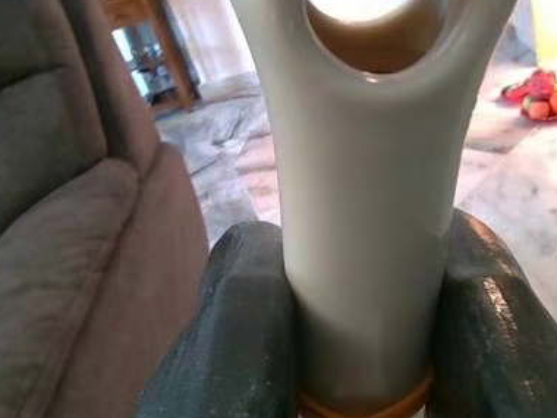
Is the separation between the surface at (288, 211) and the camera under 0.09 meters? -> yes
I want to know how far the surface at (112, 294) is from the camera. (in metres) Answer in a sentence. -> From the lens, the surface at (112, 294) is about 0.892 meters away.
Given the surface at (46, 157) and the surface at (377, 157), return the one closer to the camera. Answer in a sentence. -> Of the surface at (46, 157) and the surface at (377, 157), the camera is closer to the surface at (377, 157).
